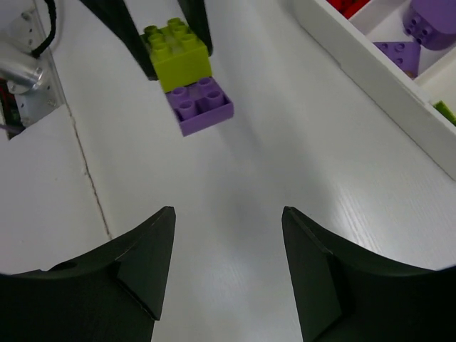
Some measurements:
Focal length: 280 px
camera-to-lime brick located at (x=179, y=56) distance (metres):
0.158
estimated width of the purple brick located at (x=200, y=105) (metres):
0.031
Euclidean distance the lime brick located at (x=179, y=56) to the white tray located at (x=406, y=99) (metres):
0.202
